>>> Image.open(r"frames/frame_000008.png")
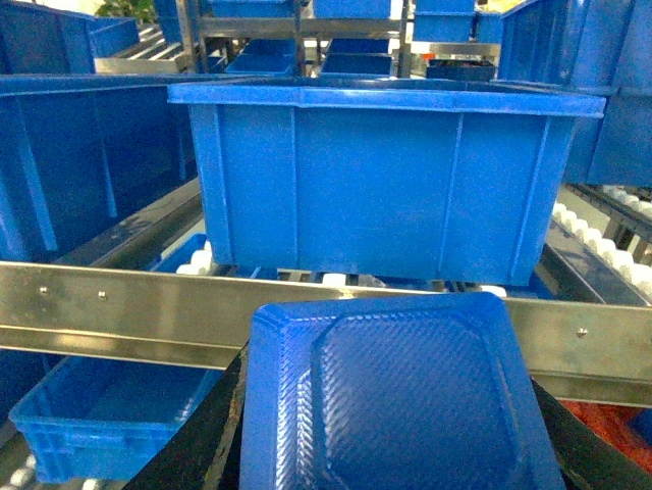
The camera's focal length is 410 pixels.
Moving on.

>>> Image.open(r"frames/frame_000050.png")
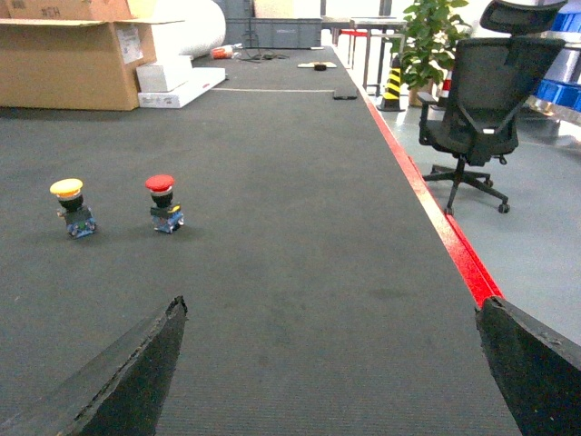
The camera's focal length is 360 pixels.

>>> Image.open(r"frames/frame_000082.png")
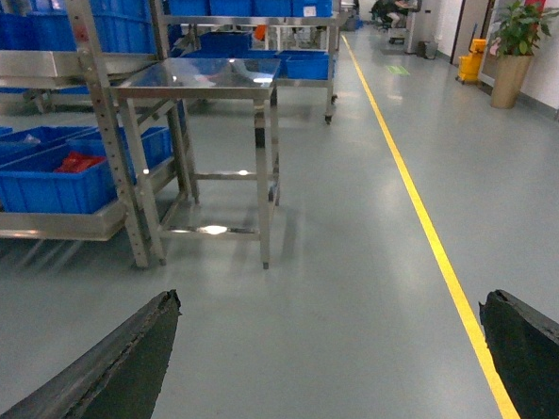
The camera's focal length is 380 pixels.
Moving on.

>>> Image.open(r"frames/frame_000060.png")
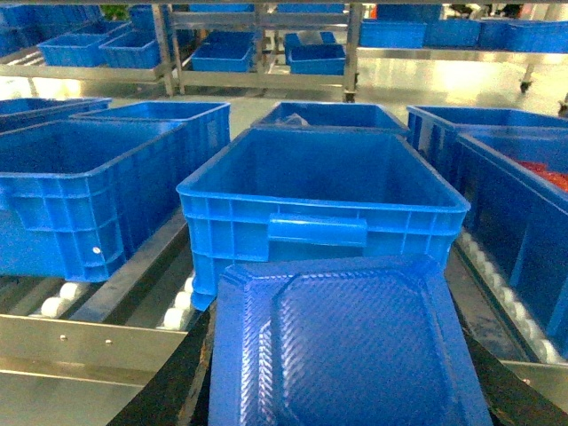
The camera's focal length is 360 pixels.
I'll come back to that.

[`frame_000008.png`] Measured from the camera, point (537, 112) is twelve inches away.
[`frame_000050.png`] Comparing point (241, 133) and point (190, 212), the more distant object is point (241, 133).
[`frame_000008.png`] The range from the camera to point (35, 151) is fourteen inches.
